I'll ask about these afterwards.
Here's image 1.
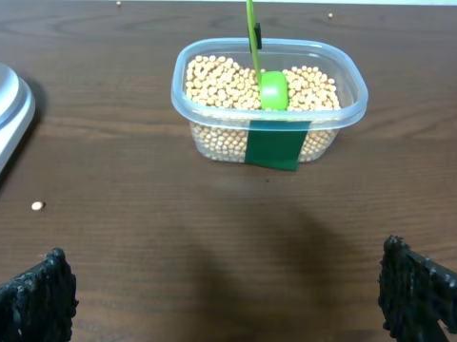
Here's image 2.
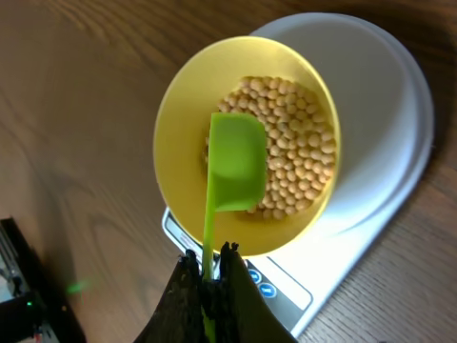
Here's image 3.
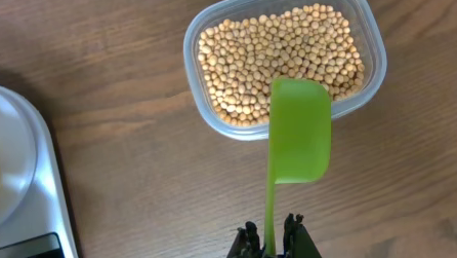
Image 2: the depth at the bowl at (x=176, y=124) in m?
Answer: 0.208
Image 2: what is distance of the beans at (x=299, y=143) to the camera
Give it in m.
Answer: 0.185
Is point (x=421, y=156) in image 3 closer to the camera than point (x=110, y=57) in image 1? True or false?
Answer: True.
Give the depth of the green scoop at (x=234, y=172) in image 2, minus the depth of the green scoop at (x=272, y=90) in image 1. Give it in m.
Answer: -0.166
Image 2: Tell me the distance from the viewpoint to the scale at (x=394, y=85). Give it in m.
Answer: 0.165
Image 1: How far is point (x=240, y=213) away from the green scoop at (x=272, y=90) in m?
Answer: 0.114
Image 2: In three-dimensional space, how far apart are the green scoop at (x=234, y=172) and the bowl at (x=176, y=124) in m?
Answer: 0.106
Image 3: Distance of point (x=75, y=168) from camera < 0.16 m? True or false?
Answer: False.
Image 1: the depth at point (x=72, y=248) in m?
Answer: 0.229
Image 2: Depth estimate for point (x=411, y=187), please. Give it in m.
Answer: 0.178
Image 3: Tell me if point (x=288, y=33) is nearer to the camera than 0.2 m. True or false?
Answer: False.
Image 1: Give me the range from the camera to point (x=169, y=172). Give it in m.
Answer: 0.281
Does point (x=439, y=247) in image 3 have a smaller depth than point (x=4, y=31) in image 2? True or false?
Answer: True.
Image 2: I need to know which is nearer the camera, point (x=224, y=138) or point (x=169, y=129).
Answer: point (x=224, y=138)
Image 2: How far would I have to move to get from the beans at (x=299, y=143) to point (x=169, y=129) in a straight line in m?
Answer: 0.084
